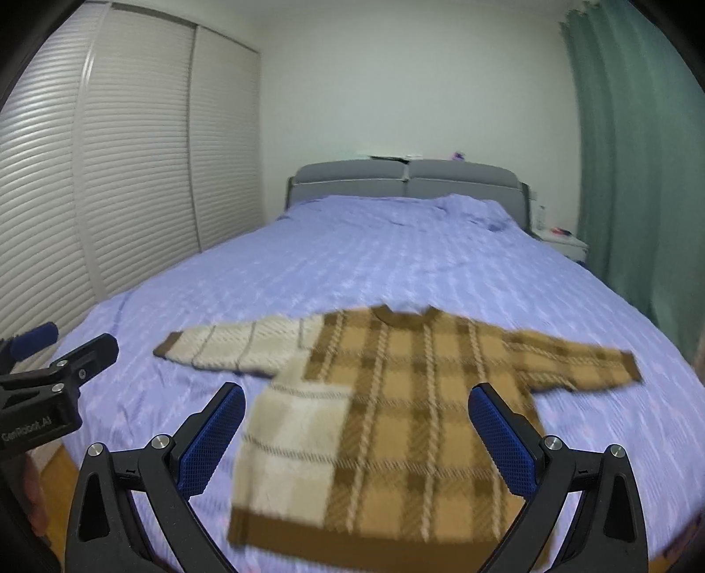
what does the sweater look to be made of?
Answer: knitted fabric
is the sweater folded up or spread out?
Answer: spread out flat
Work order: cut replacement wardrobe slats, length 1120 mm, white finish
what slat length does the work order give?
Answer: 1120 mm
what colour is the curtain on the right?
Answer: green
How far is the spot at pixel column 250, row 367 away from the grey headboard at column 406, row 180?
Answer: 1802 mm
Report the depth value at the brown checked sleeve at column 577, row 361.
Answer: 353 mm
